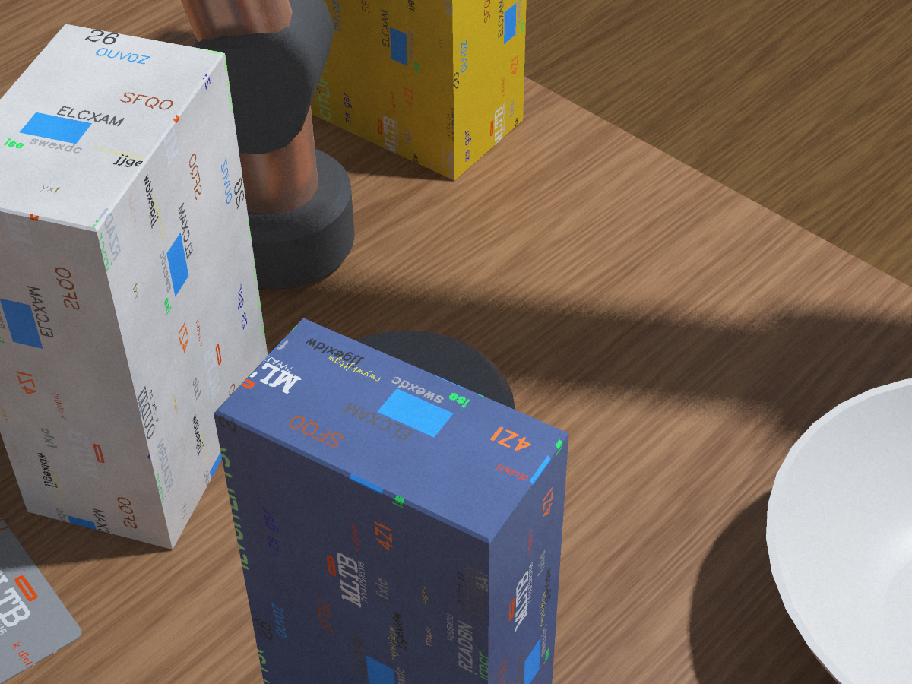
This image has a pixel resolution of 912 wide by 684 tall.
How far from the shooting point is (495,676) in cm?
40.1

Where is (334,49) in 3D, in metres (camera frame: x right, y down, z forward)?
(-0.058, -0.139, 0.716)

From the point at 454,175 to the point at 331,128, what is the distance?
74 millimetres

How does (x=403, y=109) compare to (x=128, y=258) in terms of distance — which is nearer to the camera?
(x=128, y=258)

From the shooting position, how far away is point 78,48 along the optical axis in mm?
522

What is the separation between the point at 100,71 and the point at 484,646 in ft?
0.811

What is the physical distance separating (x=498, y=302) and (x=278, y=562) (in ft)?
0.881

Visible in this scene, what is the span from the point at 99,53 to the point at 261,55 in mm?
80

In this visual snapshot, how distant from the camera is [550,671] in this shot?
0.452m

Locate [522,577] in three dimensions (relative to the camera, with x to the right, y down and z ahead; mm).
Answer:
(17, 60, 388)

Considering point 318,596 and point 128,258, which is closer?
point 318,596

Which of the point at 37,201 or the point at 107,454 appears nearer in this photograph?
the point at 37,201

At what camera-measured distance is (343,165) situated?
0.730 metres

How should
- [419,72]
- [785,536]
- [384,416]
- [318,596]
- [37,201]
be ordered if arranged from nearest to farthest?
[384,416]
[318,596]
[37,201]
[785,536]
[419,72]

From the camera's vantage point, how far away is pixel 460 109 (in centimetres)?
69.5

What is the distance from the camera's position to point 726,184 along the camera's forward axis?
6.074 feet

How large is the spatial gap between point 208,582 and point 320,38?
0.734 ft

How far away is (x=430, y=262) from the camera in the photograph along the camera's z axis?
2.237 feet

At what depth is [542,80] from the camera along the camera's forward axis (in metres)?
2.004

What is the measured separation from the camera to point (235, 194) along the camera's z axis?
55.7cm

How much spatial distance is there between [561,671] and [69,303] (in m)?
0.211

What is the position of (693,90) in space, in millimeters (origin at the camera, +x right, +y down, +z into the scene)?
(311, -329, 1985)

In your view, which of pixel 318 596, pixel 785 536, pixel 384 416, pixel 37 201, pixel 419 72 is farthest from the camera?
pixel 419 72
